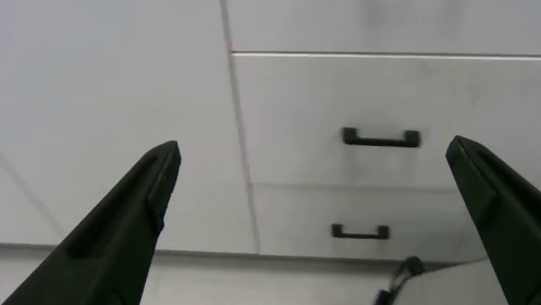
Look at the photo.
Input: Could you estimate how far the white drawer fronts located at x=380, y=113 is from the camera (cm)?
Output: about 46.2 cm
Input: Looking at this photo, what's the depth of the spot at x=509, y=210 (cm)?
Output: about 9.3 cm
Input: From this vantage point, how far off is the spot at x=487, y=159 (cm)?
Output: about 10.9 cm
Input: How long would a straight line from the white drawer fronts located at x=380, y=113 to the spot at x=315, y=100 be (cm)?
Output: about 8.7 cm
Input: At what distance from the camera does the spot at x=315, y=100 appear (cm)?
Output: about 45.9 cm
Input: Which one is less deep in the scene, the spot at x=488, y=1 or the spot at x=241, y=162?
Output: the spot at x=488, y=1
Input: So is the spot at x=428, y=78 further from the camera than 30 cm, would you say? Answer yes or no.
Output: yes
